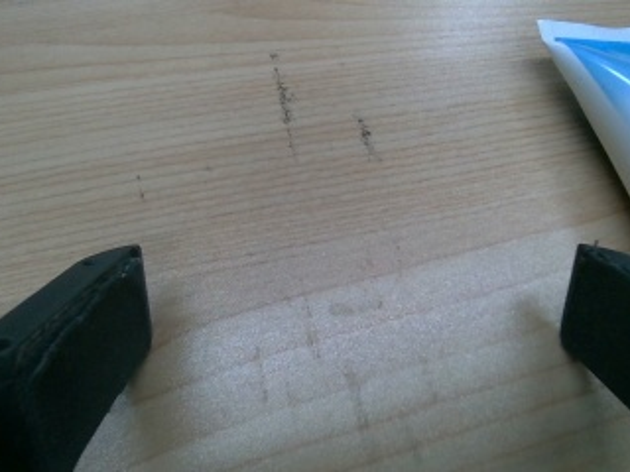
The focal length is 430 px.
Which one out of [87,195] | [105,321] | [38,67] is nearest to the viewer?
[105,321]

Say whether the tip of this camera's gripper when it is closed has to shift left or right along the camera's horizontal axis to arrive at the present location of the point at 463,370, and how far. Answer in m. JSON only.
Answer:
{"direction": "right", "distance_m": 0.024}

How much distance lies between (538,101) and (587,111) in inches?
0.70

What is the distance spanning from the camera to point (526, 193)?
114 millimetres

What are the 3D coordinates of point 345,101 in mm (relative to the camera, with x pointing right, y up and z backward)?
(9, 41, -129)

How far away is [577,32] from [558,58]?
0.047ft

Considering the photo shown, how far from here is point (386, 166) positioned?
118mm

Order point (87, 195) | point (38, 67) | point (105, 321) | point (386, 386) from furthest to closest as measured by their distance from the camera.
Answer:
point (38, 67)
point (87, 195)
point (386, 386)
point (105, 321)

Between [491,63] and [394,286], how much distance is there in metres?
0.083

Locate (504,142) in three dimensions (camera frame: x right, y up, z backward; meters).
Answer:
(0.054, 0.027, -0.122)

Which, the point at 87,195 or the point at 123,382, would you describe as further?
the point at 87,195

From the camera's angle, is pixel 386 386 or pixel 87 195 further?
pixel 87 195

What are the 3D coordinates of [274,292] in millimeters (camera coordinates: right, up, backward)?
(-10, -13, -101)

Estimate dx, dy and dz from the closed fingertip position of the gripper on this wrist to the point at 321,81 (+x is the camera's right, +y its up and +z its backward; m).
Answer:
(-0.006, 0.055, -0.019)

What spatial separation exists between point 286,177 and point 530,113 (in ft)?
0.247

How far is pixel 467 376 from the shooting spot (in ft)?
0.304

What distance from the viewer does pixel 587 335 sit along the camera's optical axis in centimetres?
7.9

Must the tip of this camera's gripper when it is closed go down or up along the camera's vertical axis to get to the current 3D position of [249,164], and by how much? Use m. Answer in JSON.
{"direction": "up", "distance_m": 0.027}

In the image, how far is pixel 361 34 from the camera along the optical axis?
142 mm

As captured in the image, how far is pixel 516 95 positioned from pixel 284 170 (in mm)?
75

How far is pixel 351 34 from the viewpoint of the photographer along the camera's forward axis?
142 mm

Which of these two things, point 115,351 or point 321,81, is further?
point 321,81

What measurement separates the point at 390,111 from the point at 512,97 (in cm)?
3.8

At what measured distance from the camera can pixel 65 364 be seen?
60 millimetres

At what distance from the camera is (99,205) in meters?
0.112

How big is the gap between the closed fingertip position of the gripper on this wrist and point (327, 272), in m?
0.011

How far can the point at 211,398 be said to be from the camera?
0.090 meters
